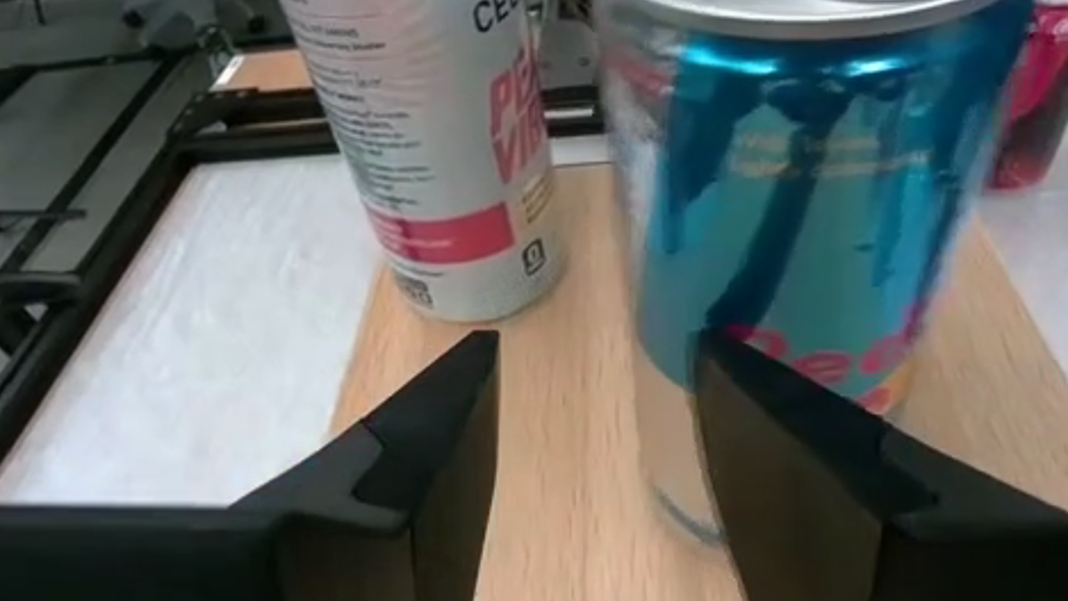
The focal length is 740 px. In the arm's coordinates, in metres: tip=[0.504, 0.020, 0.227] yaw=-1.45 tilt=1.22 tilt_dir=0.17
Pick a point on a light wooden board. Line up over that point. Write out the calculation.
Light wooden board: at (554, 495)
Where the gripper would land: (625, 590)
Error right in the picture ≈ -0.015 m
Error up in the picture ≈ 0.024 m
Picture right, in the arm's axes = (cos(yaw), sin(yaw)) = (cos(-1.45), sin(-1.45)) = (0.121, -0.993)
Picture up, in the arm's axes = (-sin(yaw), cos(yaw)) = (0.993, 0.121)
Move = error right * picture right + error up * picture up = -0.015 * (0.121, -0.993) + 0.024 * (0.993, 0.121) = (0.022, 0.018) m
Goal = tip + move = (0.504, 0.020) + (0.022, 0.018) = (0.526, 0.038) m
Length of the move = sqrt(0.022^2 + 0.018^2) = 0.028 m
Already lined up (within 0.02 m)? 0.028 >= 0.02, so no
